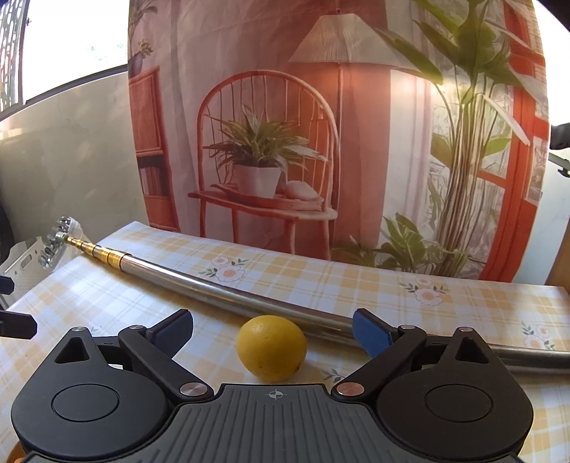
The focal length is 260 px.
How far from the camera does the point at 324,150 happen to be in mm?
595

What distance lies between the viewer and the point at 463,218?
497 mm

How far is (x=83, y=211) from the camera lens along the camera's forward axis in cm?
110.8

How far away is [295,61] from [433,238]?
0.529 metres

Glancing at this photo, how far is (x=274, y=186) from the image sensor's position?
69.9 centimetres

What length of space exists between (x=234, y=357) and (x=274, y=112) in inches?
22.33

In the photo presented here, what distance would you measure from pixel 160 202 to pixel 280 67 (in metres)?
0.651

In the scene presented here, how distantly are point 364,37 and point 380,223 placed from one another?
0.447 metres

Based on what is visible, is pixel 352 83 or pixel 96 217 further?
pixel 96 217

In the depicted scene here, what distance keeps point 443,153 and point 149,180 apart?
945mm

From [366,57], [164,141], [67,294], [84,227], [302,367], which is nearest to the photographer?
[302,367]

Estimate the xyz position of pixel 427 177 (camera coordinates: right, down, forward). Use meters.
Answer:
(0.343, -0.159, 0.508)

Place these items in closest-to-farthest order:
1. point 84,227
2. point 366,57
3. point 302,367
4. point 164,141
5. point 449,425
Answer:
1. point 449,425
2. point 302,367
3. point 366,57
4. point 164,141
5. point 84,227

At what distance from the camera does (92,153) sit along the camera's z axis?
1004 mm

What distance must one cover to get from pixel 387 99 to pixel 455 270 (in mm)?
436

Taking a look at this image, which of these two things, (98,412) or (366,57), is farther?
(366,57)

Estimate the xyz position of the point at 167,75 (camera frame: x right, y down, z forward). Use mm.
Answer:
(-330, -543, 660)

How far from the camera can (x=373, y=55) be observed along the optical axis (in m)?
0.427

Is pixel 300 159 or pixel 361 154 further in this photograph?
pixel 300 159

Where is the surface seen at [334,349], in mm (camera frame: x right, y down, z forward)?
(61, 101, 248)

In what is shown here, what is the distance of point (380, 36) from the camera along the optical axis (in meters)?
0.395

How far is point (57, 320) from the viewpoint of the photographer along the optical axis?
274 millimetres

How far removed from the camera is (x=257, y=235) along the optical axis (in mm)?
803
